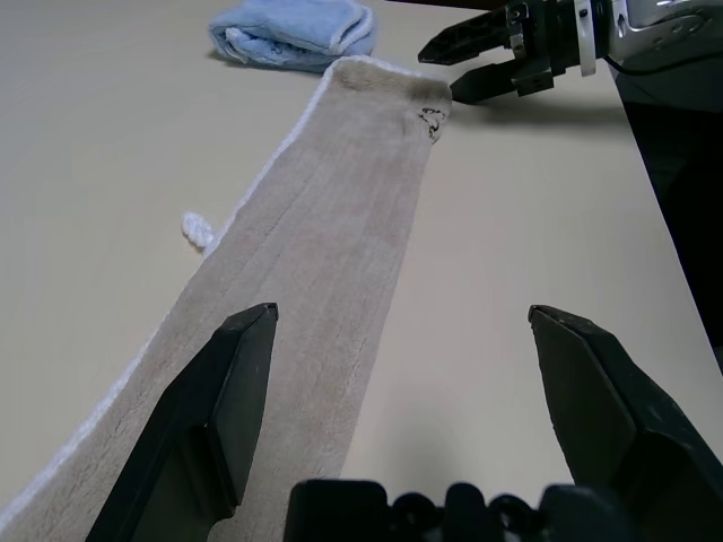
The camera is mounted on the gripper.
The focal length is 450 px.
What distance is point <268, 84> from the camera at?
444 millimetres
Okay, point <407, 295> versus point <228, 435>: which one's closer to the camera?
point <228, 435>
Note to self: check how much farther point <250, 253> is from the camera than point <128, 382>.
53 millimetres
